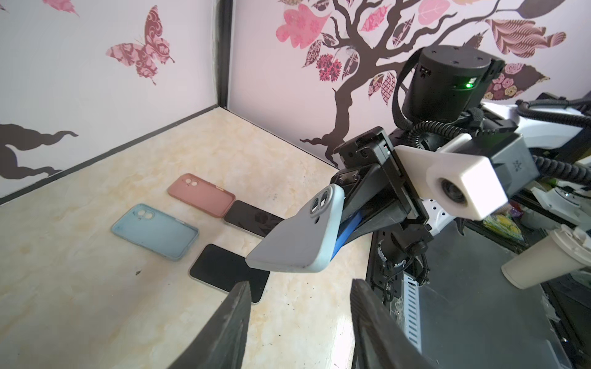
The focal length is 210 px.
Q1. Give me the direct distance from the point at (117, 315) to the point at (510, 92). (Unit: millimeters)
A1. 962 millimeters

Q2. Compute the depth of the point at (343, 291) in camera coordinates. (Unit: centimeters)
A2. 45.6 centimeters

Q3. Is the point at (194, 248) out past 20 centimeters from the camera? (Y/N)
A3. Y

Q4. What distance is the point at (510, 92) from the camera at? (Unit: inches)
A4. 21.3 inches

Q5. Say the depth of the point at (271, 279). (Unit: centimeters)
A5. 43.2 centimeters

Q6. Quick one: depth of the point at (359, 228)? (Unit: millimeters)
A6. 178 millimeters

